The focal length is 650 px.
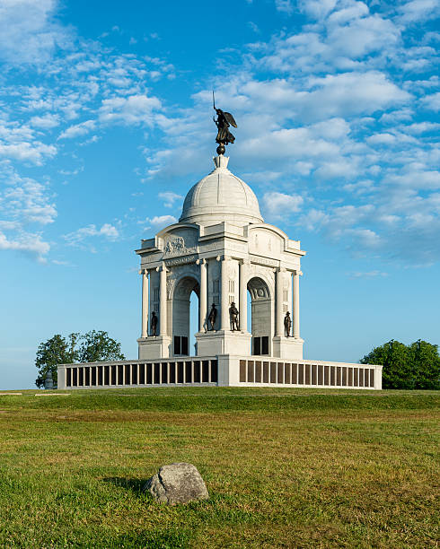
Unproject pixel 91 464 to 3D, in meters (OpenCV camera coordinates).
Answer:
(-2.64, 3.89, 13.34)

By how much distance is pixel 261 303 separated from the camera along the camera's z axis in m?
67.1

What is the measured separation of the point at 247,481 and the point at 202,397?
24.5m

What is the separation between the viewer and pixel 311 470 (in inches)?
494

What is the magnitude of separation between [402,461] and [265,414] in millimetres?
13337

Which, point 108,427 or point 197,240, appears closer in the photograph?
point 108,427

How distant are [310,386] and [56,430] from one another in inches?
1564

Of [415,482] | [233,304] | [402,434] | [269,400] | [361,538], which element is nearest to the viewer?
[361,538]

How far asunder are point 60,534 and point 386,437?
11.4 meters

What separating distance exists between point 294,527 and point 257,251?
54.7 meters

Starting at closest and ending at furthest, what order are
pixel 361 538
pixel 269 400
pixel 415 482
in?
pixel 361 538
pixel 415 482
pixel 269 400

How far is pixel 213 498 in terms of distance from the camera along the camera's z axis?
10.1m

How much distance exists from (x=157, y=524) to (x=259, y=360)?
4646 centimetres

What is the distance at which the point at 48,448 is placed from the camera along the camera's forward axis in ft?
52.7

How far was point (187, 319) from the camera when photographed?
67750 mm

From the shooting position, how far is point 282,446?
16.0 m

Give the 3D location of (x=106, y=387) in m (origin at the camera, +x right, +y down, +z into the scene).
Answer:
(-10.50, 10.41, 60.22)

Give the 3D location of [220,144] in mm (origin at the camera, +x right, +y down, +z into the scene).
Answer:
(49, -14111, 70875)

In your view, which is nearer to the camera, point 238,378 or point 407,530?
point 407,530

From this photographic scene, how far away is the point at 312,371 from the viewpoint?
193 ft

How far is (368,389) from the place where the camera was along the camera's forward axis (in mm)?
51812

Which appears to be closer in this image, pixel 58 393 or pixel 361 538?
pixel 361 538

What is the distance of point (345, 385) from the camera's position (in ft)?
201
